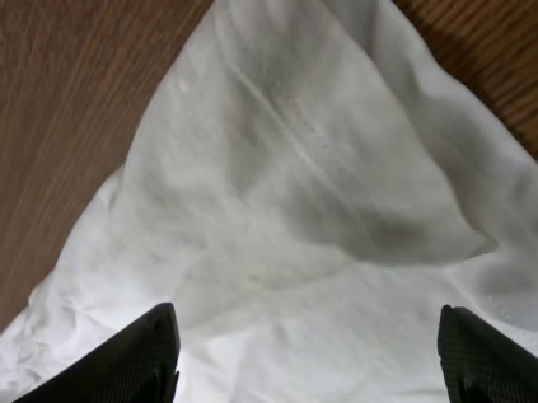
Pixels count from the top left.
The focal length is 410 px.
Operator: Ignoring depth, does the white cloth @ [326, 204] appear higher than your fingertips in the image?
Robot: yes
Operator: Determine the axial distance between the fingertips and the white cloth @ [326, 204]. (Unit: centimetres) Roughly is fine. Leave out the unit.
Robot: 3
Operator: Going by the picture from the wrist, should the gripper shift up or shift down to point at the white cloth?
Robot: up
